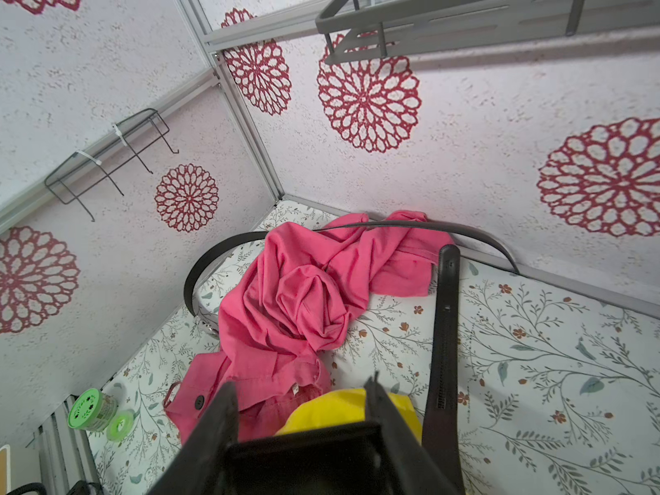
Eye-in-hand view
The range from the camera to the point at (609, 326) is 44.5 cm.
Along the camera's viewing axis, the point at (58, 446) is 53.8 cm out.
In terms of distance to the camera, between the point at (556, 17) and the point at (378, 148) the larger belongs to the point at (378, 148).
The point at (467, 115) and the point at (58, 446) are 97.9 cm apart.
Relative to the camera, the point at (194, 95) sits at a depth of 63.7 cm.
